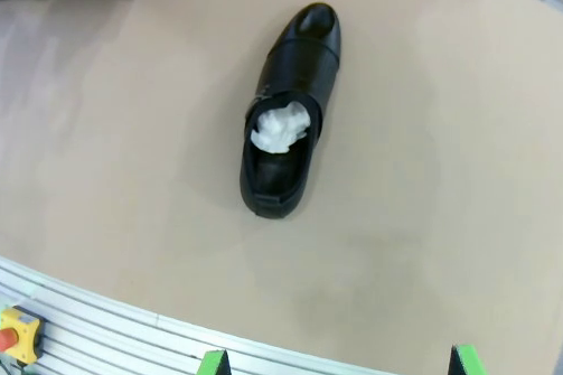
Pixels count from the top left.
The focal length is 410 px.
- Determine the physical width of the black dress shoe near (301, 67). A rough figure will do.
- Approximately 7 cm.
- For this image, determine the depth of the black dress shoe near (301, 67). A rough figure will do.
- Approximately 41 cm.
